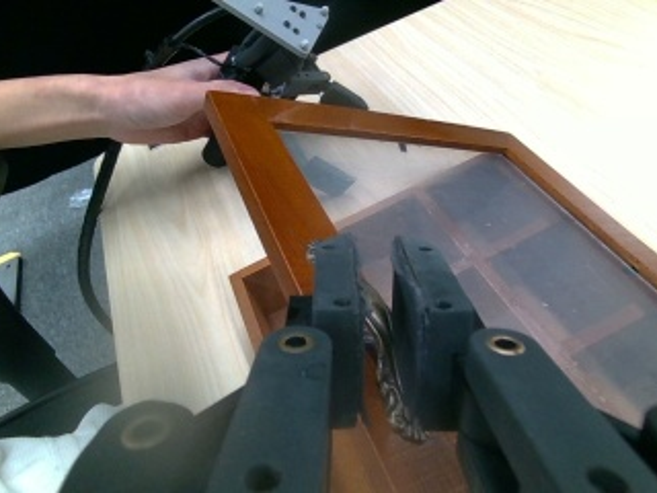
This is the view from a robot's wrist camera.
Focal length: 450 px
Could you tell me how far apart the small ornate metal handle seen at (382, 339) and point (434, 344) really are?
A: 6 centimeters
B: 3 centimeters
B
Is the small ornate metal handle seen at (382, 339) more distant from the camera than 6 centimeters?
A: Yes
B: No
A
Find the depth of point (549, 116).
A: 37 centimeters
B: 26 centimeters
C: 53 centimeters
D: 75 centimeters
A
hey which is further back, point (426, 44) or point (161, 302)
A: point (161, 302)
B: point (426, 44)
B
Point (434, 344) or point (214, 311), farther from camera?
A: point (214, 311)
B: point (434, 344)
A
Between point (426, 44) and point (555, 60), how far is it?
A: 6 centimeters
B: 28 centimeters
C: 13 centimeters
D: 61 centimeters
C
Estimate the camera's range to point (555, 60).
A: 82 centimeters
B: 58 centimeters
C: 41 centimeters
C
